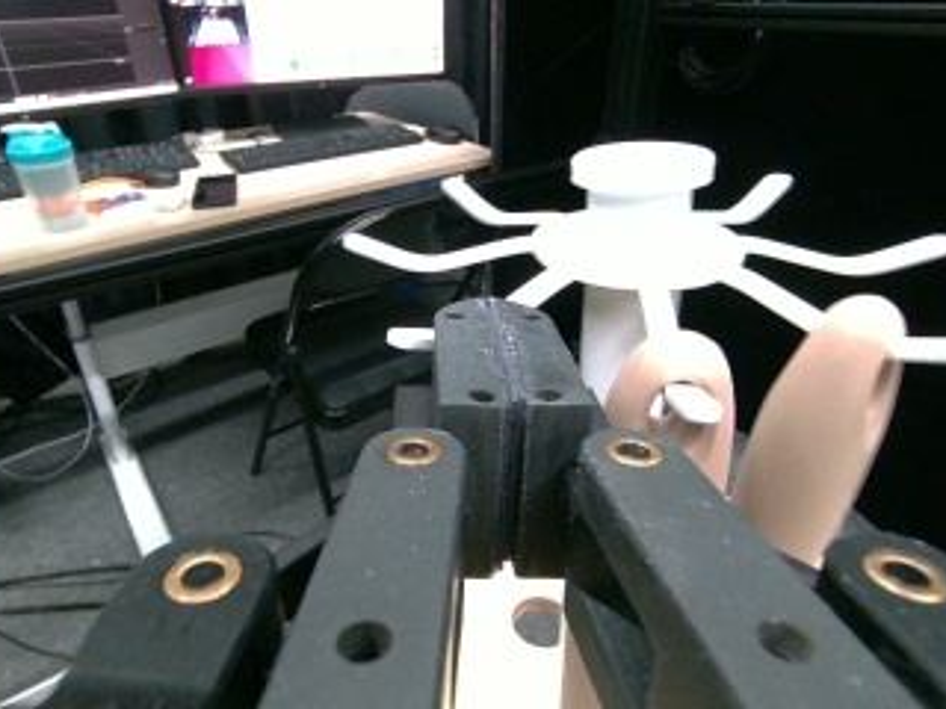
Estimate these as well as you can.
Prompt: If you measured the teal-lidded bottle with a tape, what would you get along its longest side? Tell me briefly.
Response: Maybe 16 cm.

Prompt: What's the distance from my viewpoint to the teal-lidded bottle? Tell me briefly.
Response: It's about 99 cm away.

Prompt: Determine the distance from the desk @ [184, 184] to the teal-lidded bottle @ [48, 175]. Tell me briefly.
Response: approx 28 cm

